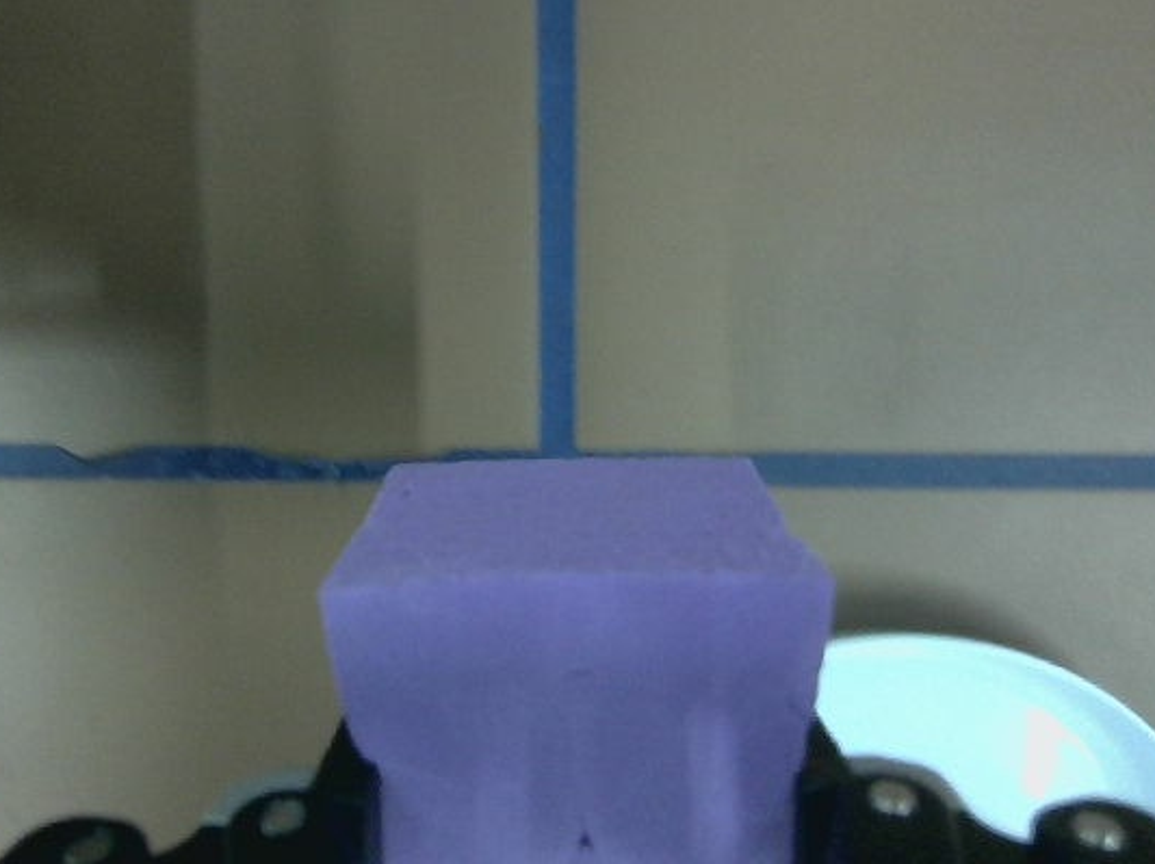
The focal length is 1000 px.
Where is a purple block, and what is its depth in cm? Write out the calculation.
Pixel: (579, 646)
Edges: (334, 661), (820, 661)
Size in the image = 820 − 334 = 486 px
Real size ≈ 5.8 cm
Depth = focal length × real size ÷ size in the image = 1000 × 5.8 ÷ 486 = 11.9 cm
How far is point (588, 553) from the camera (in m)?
0.123
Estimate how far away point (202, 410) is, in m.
0.273
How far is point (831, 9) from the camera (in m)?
0.253
